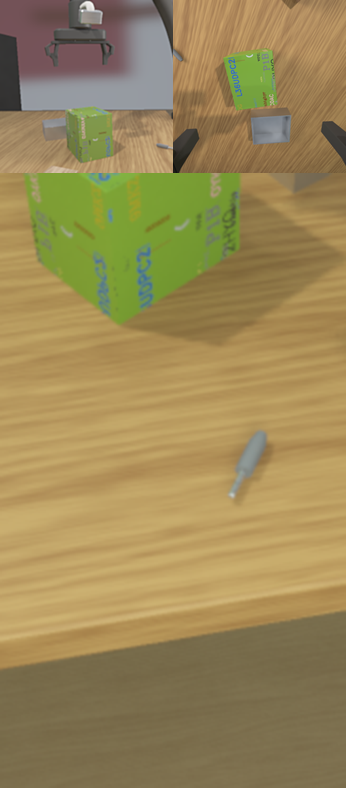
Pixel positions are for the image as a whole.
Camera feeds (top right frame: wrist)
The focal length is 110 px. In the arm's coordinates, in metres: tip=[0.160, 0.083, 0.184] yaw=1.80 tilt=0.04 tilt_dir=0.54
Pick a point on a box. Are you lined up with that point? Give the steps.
Box: at (251, 78)
Going straight down, the gripper lands at: (257, 86)
Error right in the picture ≈ -0.009 m
Error up in the picture ≈ 0.015 m
Picture right, in the arm's axes = (cos(yaw), sin(yaw)) = (cos(1.80), sin(1.80)) = (-0.227, 0.974)
Picture up, in the arm's axes = (-sin(yaw), cos(yaw)) = (-0.974, -0.227)
Move = error right · picture right + error up · picture up = -0.009 · (-0.227, 0.974) + 0.015 · (-0.974, -0.227) = (-0.013, -0.012) m
Target = tip + move = (0.160, 0.083) + (-0.013, -0.012) = (0.147, 0.071) m
Distance to move = √((-0.013)² + (-0.012)²) = 0.018 m
Lined up (within 0.02 m)? 0.018 < 0.02, so yes
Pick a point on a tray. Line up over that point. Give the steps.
Tray: at (270, 125)
Going straight down, the gripper lands at: (257, 86)
Error right in the picture ≈ 0.035 m
Error up in the picture ≈ -0.166 m
Picture right, in the arm's axes = (cos(yaw), sin(yaw)) = (cos(1.80), sin(1.80)) = (-0.227, 0.974)
Picture up, in the arm's axes = (-sin(yaw), cos(yaw)) = (-0.974, -0.227)
Move = error right · picture right + error up · picture up = 0.035 · (-0.227, 0.974) + (-0.166) · (-0.974, -0.227) = (0.154, 0.072) m
Target = tip + move = (0.160, 0.083) + (0.154, 0.072) = (0.314, 0.155) m
Distance to move = √(0.154² + 0.072²) = 0.170 m
Lined up already (within 0.02 m)? 0.170 ≥ 0.02, so no
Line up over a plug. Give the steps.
Plug: at (177, 55)
Going straight down, the gripper lands at: (257, 86)
Error right in the picture ≈ -0.176 m
Error up in the picture ≈ 0.052 m
Picture right, in the arm's axes = (cos(yaw), sin(yaw)) = (cos(1.80), sin(1.80)) = (-0.227, 0.974)
Picture up, in the arm's axes = (-sin(yaw), cos(yaw)) = (-0.974, -0.227)
Move = error right · picture right + error up · picture up = -0.176 · (-0.227, 0.974) + 0.052 · (-0.974, -0.227) = (-0.011, -0.183) m
Target = tip + move = (0.160, 0.083) + (-0.011, -0.183) = (0.149, -0.100) m
Distance to move = √((-0.011)² + (-0.183)²) = 0.183 m
Lined up already (within 0.02 m)? 0.183 ≥ 0.02, so no
